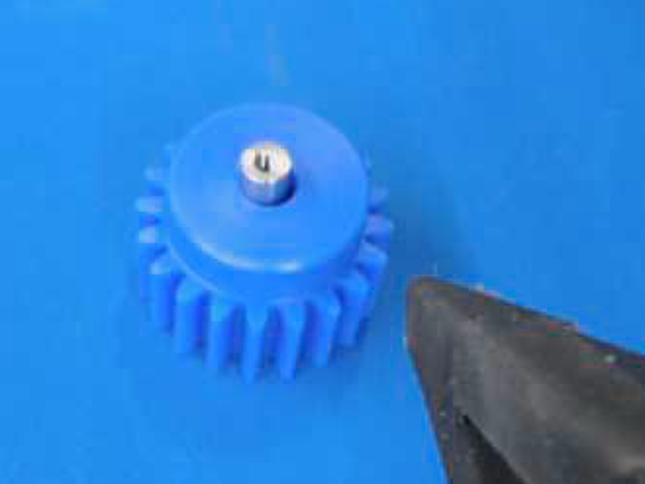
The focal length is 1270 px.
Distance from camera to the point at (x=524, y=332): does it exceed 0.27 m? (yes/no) no
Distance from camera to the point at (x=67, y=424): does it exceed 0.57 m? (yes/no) no
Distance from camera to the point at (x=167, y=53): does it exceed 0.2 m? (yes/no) yes
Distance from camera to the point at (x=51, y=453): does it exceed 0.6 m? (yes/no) no
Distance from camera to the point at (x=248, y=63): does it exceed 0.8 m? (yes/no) no
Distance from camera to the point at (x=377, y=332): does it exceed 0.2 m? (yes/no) yes
